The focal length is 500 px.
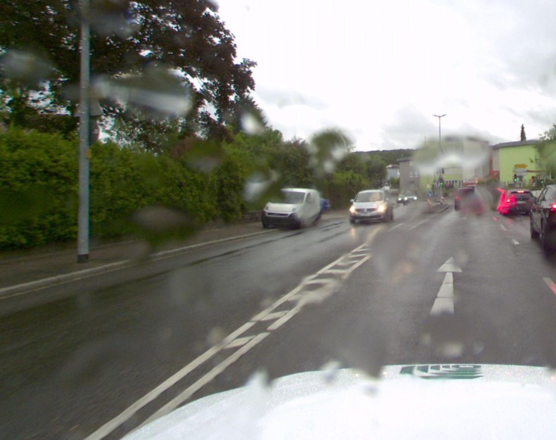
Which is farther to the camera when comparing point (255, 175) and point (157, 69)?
point (255, 175)

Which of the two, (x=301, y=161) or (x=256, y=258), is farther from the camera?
(x=301, y=161)

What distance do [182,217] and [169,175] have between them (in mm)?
1614

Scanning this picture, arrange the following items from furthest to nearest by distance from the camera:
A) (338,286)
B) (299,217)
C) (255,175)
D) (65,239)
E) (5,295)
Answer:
(255,175) > (299,217) > (65,239) > (5,295) > (338,286)

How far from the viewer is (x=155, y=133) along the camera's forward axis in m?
19.7

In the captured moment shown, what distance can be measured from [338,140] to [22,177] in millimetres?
64863

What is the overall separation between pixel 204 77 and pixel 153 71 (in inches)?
88.5

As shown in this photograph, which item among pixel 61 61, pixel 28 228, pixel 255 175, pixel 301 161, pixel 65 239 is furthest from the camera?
pixel 301 161

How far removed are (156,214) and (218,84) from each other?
495cm

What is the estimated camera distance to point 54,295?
956cm

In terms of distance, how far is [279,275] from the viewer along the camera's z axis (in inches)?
364

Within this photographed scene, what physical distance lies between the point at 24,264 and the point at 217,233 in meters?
7.49

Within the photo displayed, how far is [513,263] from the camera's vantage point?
8.72 m

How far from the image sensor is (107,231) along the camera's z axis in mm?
16380

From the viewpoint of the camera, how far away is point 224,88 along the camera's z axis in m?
19.3

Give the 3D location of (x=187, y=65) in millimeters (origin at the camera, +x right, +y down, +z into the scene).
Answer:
(-2772, -5138, 18014)

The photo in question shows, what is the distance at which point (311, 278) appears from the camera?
8.56 meters

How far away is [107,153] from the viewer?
53.4ft

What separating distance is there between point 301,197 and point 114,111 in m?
9.08

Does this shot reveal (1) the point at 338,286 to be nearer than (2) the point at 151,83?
Yes

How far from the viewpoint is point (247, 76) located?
65.4ft

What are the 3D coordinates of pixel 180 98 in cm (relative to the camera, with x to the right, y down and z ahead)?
(-396, -542, 2423)

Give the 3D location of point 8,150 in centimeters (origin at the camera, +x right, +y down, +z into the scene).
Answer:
(-568, -165, 1352)
